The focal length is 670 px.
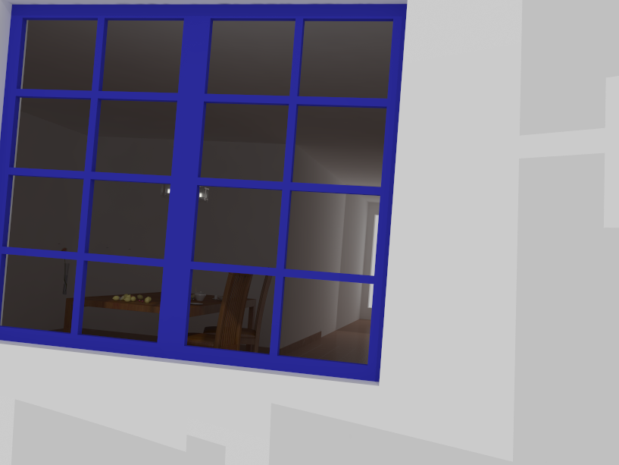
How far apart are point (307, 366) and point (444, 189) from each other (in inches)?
33.2

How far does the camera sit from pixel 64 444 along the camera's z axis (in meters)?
2.67

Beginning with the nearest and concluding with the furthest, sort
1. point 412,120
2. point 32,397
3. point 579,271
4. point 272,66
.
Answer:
1. point 579,271
2. point 412,120
3. point 32,397
4. point 272,66

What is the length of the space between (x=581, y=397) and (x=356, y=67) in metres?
3.00

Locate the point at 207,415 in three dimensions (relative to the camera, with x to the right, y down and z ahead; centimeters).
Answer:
(-39, 69, 255)

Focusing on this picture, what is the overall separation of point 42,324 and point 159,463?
19.0ft

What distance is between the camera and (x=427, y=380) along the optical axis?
238cm

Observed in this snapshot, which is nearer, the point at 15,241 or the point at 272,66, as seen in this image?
the point at 272,66

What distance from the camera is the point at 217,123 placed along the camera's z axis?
703 centimetres

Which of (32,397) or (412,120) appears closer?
(412,120)

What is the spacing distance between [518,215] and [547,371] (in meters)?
0.55

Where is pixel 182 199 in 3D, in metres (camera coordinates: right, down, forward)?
(-0.51, -0.13, 2.71)

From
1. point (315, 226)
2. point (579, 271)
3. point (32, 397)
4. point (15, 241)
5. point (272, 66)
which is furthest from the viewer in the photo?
point (315, 226)

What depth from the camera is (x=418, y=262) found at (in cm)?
241

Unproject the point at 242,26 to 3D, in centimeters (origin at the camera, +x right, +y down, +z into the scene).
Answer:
(-40, -122, 402)

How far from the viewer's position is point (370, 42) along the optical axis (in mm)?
4109

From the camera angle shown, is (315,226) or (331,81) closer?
(331,81)

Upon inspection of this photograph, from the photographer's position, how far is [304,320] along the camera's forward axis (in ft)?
29.6

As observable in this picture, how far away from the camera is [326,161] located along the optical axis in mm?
9112

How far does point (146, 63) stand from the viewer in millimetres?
4984

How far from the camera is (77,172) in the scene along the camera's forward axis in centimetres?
281

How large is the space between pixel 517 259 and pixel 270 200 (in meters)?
5.76

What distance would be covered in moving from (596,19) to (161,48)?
3070mm
